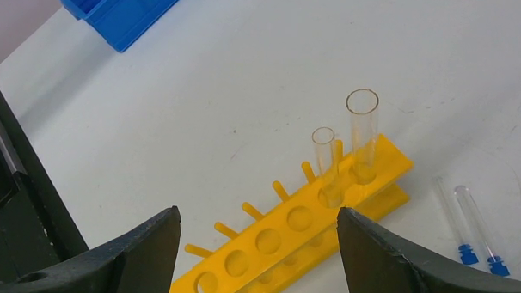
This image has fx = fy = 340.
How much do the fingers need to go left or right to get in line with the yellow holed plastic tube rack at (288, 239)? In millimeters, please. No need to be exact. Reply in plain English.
Roughly 24 mm to the right.
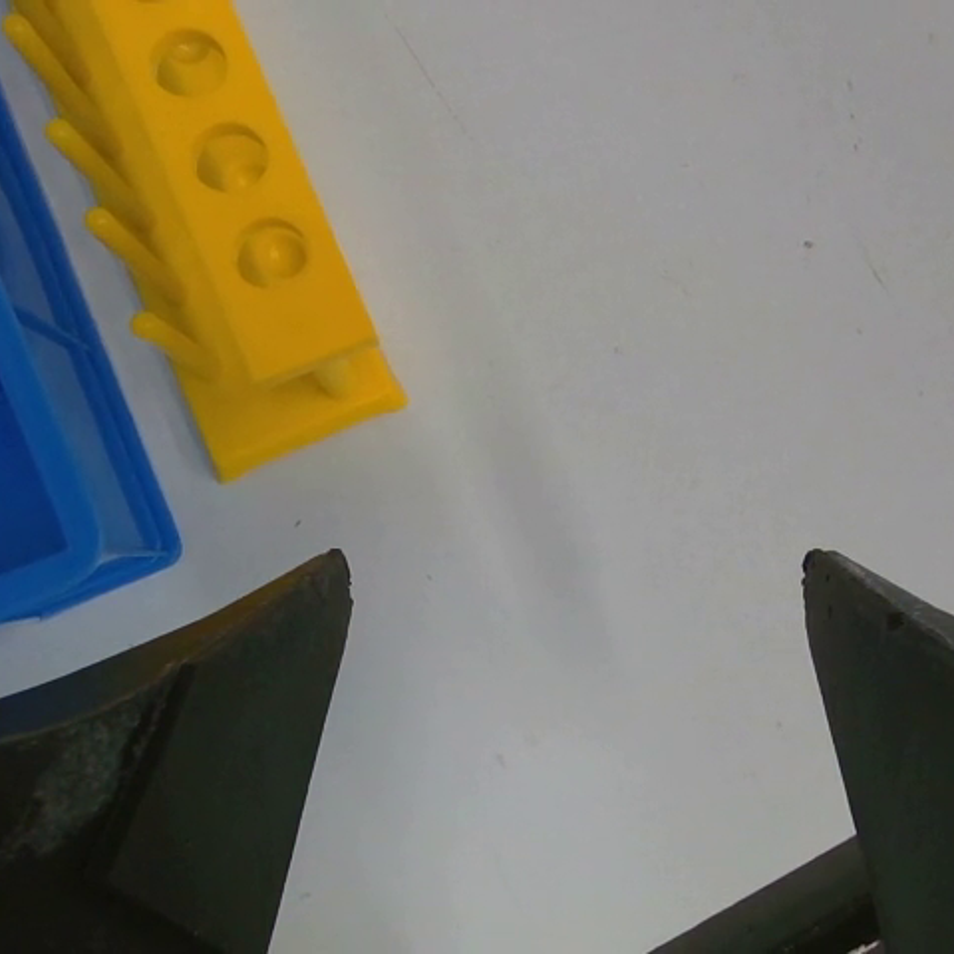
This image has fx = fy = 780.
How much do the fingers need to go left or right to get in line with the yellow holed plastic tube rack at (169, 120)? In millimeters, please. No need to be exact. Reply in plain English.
Roughly 122 mm to the left.
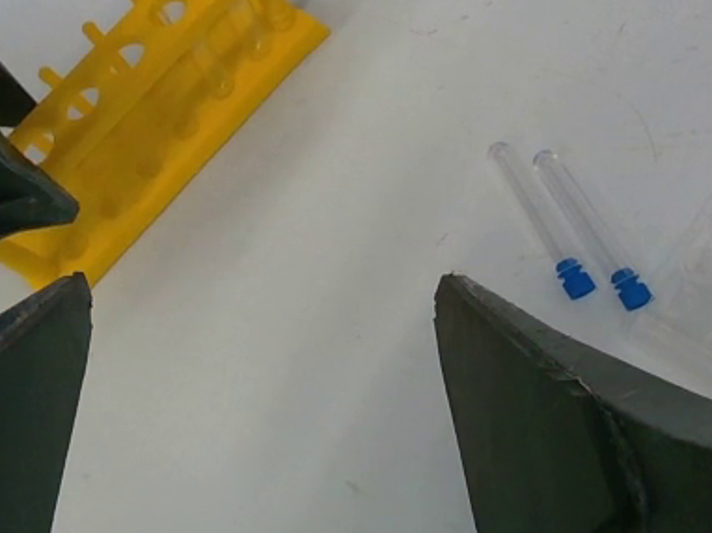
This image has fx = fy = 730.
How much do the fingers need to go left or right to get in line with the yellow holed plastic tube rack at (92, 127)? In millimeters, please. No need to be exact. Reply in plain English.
Roughly 87 mm to the left.
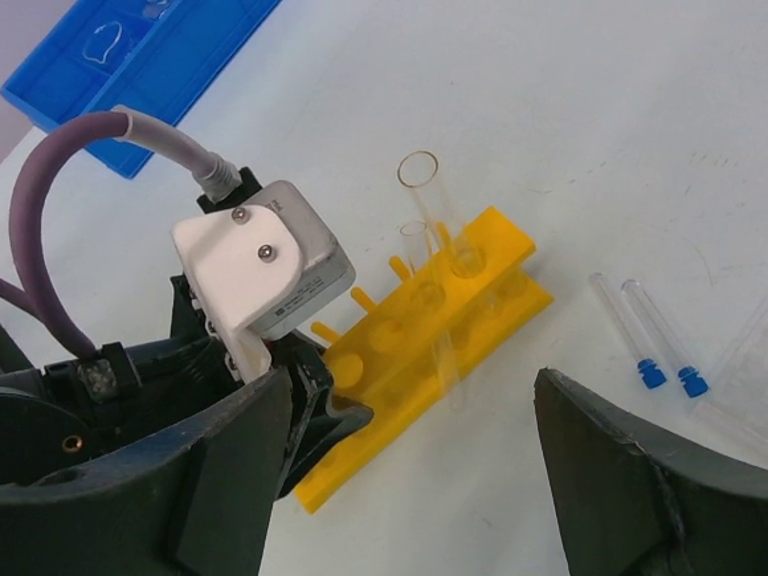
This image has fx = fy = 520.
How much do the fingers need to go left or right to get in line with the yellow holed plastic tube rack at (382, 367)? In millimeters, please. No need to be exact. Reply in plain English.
Roughly 19 mm to the left.
